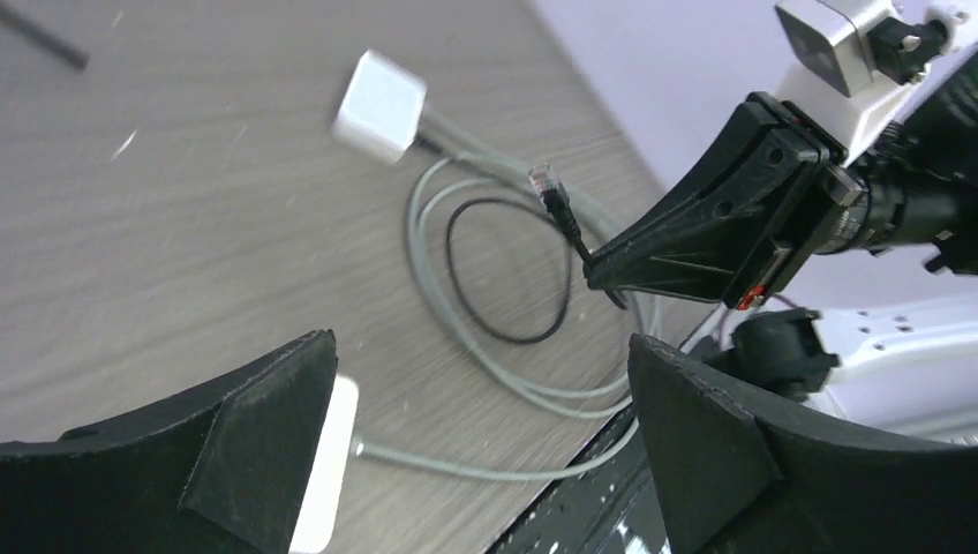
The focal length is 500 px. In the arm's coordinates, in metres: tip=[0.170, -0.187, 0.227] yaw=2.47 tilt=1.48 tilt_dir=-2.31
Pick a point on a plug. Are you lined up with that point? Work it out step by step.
Plug: pixel (375, 126)
Going straight down, the gripper lands at: (286, 475)
Gap right in the picture ~ 0.009 m
Gap up in the picture ~ 0.300 m
Picture right, in the arm's axes = (cos(yaw), sin(yaw)) = (cos(2.47), sin(2.47)) = (-0.783, 0.622)
Picture up, in the arm's axes = (-sin(yaw), cos(yaw)) = (-0.622, -0.783)
Move = gap right * picture right + gap up * picture up = 0.009 * (-0.783, 0.622) + 0.300 * (-0.622, -0.783) = (-0.194, -0.229) m
Target = tip + move = (0.170, -0.187) + (-0.194, -0.229) = (-0.024, -0.416) m
Length of the move = sqrt((-0.194)**2 + (-0.229)**2) = 0.300 m
Lined up (within 0.02 m)? 0.300 >= 0.02, so no
